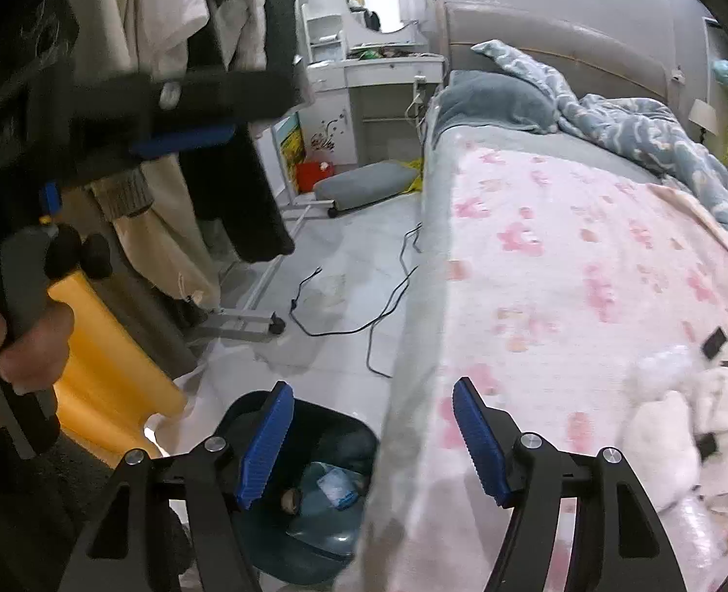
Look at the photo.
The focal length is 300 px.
<question>Does point column 424, row 409 or point column 567, row 275 sit farther from the camera?</question>
<answer>point column 567, row 275</answer>
<question>Is it point column 283, row 95 or point column 318, row 67 that's closer to the camera?</question>
<answer>point column 283, row 95</answer>
<question>Need to know the nearer one: point column 626, row 281 or point column 335, row 178.</question>
<answer>point column 626, row 281</answer>
<question>Looking at this photo, what's the depth of point column 493, row 176? I need it in centimeters.</question>
<answer>41.8</answer>
